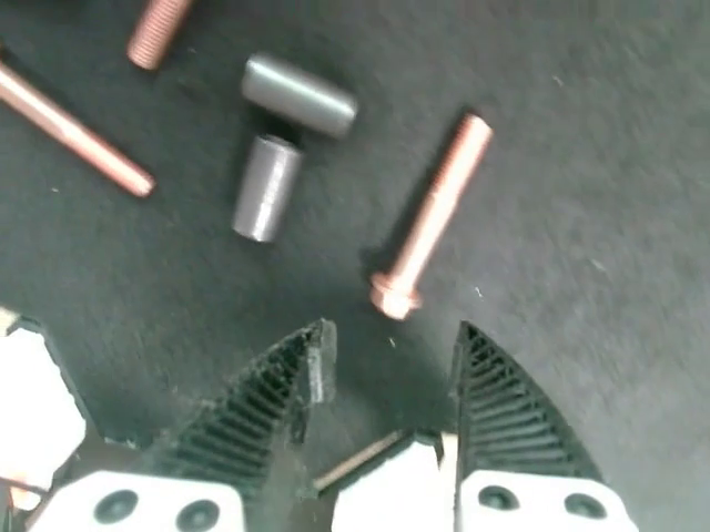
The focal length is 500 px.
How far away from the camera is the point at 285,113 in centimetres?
16.3

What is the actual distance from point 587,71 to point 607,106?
14mm

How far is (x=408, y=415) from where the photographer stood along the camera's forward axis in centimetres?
21.8

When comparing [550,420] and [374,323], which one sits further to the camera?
[374,323]

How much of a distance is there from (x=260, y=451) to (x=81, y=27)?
15.5 cm

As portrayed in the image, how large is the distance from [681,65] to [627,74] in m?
0.017

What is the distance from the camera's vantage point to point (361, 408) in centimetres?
21.8

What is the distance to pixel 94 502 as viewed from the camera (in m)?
0.072

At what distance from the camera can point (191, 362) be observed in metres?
0.212

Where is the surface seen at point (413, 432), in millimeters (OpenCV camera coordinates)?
(20, 73, 219)

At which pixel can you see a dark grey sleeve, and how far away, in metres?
(266, 187), 0.173 metres

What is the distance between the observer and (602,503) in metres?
0.074

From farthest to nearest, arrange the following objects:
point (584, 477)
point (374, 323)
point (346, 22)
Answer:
point (374, 323)
point (346, 22)
point (584, 477)

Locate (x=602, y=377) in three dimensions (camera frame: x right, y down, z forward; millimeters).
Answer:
(97, 46, 207)

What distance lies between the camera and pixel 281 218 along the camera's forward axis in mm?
184

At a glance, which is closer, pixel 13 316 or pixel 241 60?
pixel 241 60

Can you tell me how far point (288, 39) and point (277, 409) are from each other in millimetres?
121

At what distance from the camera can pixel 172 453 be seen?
3.41 inches
